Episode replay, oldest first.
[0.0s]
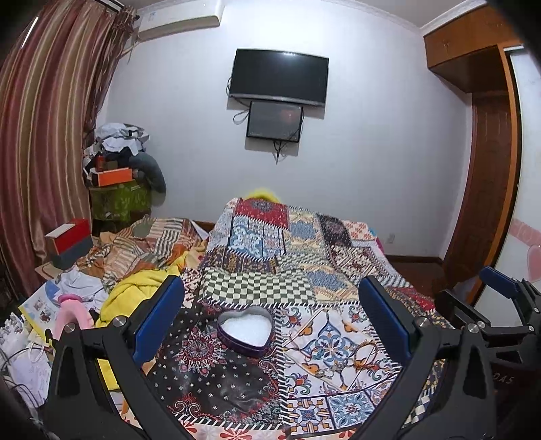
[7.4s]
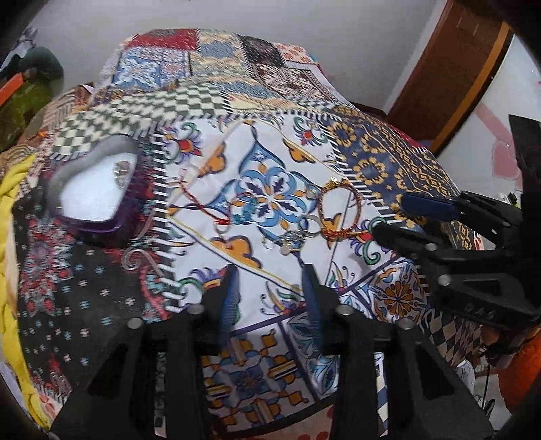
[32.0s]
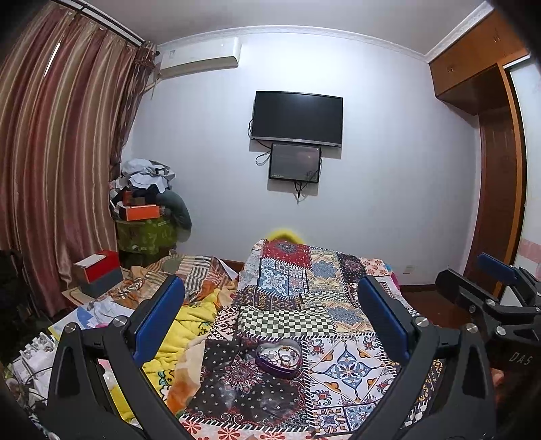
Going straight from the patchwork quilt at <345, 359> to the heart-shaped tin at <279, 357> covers 157 millimeters.
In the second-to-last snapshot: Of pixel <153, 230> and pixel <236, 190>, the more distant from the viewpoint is pixel <236, 190>.
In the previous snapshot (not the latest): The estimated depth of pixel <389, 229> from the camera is 131 millimeters.
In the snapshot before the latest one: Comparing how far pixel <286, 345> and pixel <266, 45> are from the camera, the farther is pixel <266, 45>.
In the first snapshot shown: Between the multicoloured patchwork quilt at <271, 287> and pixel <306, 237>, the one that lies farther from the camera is pixel <306, 237>.
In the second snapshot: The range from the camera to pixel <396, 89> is 1578 millimeters.
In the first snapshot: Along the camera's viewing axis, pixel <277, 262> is 676 millimeters out.
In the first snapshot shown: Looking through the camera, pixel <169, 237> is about 1019 millimeters away.
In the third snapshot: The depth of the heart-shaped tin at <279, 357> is 374 millimeters.
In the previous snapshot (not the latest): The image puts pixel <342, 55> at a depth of 1246 millimeters.
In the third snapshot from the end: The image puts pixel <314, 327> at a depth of 355 millimeters.
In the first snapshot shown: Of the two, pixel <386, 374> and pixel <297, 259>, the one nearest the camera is pixel <386, 374>.
